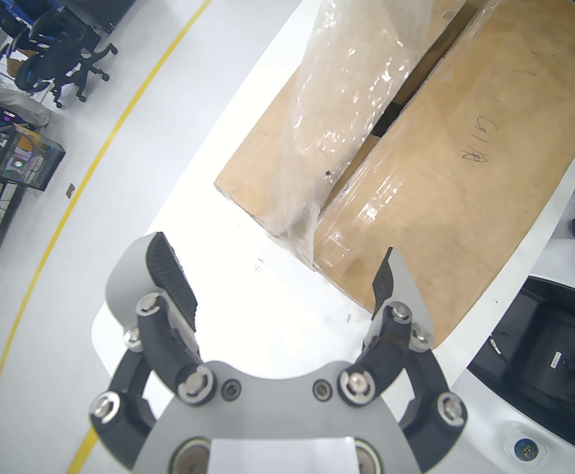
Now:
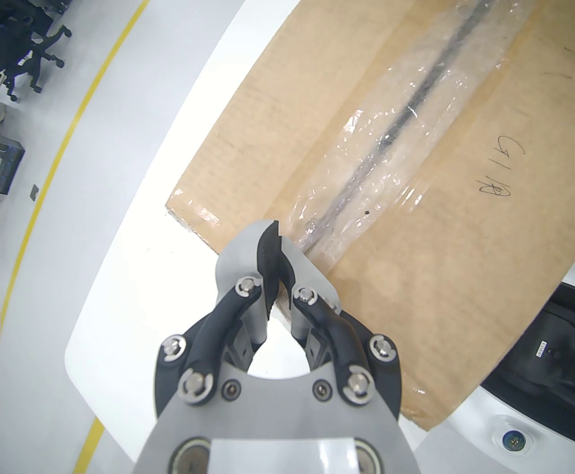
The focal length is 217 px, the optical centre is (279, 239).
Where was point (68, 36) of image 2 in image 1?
[114, 53]
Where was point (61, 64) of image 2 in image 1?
[106, 78]
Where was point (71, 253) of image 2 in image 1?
[98, 248]
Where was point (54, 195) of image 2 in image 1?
[89, 193]
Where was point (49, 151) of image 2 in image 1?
[88, 154]
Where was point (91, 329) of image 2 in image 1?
hidden
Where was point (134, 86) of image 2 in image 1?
[173, 101]
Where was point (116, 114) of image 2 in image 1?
[153, 125]
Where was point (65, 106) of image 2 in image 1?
[108, 115]
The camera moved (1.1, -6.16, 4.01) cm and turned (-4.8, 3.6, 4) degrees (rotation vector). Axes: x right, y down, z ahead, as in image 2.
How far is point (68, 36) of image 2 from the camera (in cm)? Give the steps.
In image 1: (114, 53)
Lens distortion: too large to triangulate
Depth: about 172.8 cm
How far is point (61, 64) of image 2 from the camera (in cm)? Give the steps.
In image 1: (106, 78)
Lens distortion: too large to triangulate
Depth: about 166.5 cm
